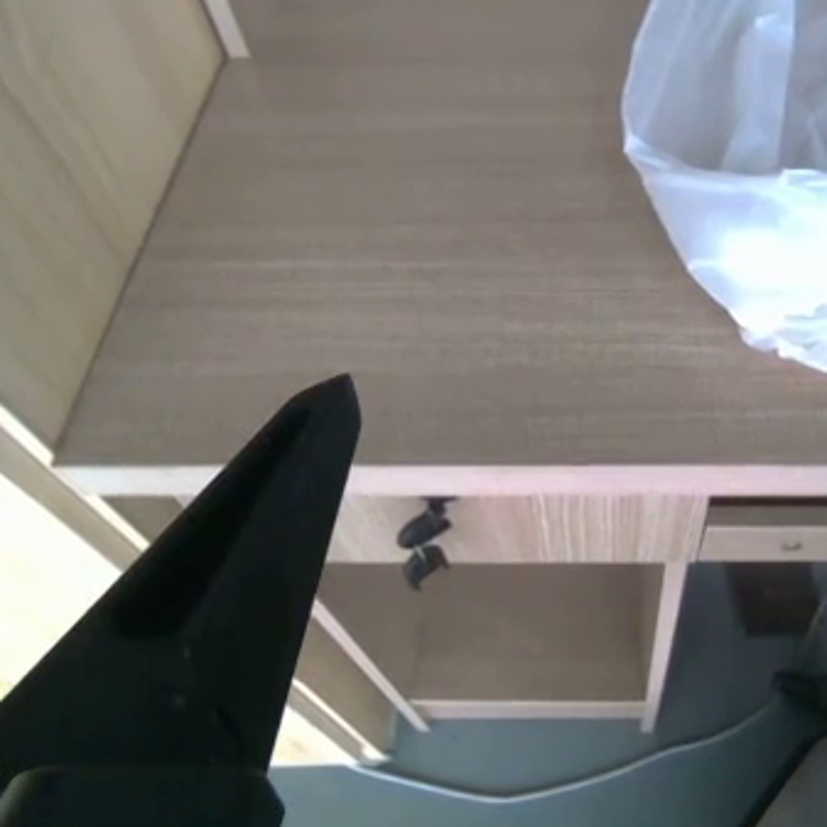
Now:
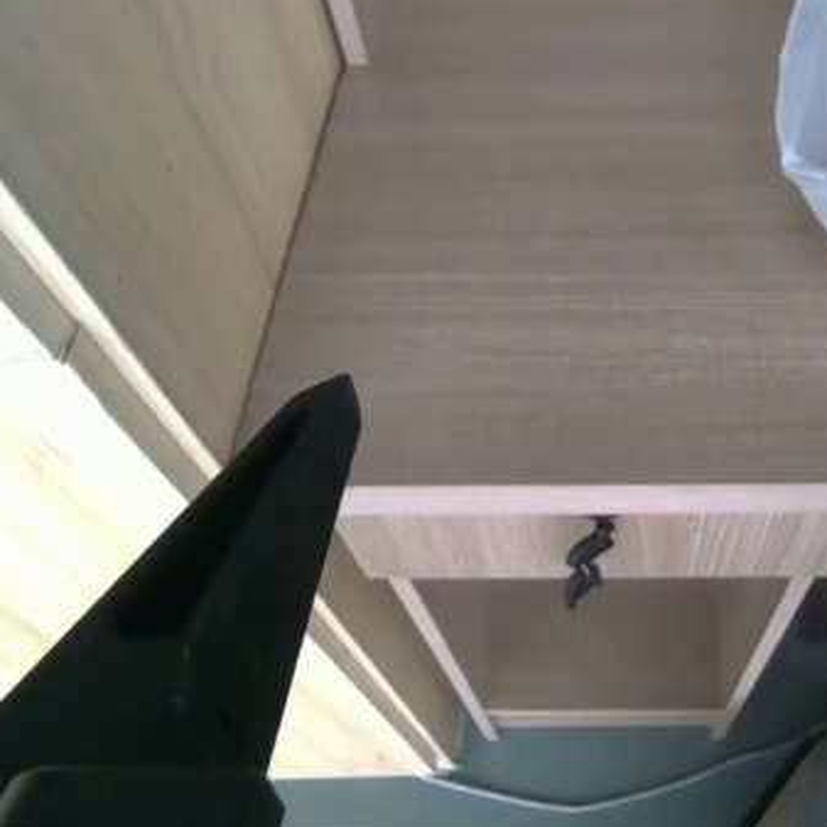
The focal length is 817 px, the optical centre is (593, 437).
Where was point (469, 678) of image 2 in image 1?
[381, 667]
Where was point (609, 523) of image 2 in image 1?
[441, 505]
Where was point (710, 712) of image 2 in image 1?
[635, 704]
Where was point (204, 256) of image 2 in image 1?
[26, 240]
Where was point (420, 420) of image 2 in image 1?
[249, 403]
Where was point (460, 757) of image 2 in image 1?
[391, 747]
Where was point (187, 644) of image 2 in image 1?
on the gripper
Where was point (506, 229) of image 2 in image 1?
[361, 217]
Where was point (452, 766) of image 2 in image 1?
[382, 757]
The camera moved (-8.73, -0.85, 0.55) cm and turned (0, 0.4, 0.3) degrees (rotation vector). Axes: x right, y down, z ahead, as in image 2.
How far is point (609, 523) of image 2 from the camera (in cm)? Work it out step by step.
Match in image 1: (441, 505)
Lens distortion: small
With the camera's turn undone = (441, 505) rotated by (0, -0.4, -0.3) degrees = (435, 506)
Parallax in x = 435 - 609 = -174 px
Pixels from centre = 435 - 593 = -158 px
Depth = (focal length * move right - pixels from centre * move ahead) / parallax = (817 * (-8.73) - (-158) * 0.55) / (-174) = (-7132.41 - (-86.9)) / (-174) = -7045.51 / (-174) = 40.5 cm
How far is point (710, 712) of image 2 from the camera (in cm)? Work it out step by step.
Match in image 1: (635, 704)
Lens distortion: small
With the camera's turn undone = (635, 704) rotated by (0, -0.4, -0.3) degrees = (631, 704)
Parallax in x = 631 - 710 = -79 px
Pixels from centre = 631 - 593 = 38 px
Depth = (focal length * move right - pixels from centre * move ahead) / parallax = (817 * (-8.73) - 38 * 0.55) / (-79) = (-7132.41 - 20.9) / (-79) = -7153.31 / (-79) = 90.5 cm
